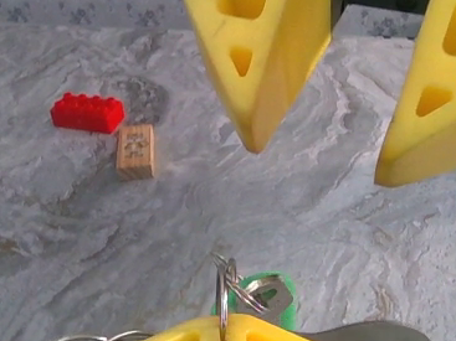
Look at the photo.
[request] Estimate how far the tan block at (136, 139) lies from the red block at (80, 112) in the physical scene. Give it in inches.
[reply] ~2.9 inches
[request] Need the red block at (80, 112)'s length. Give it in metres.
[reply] ~0.070 metres
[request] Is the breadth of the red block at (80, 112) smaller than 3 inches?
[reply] yes
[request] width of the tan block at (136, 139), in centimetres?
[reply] ~3.1 centimetres
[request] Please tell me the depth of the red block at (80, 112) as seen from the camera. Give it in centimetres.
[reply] ~46.5 centimetres
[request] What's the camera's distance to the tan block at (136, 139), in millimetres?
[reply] ~431 millimetres
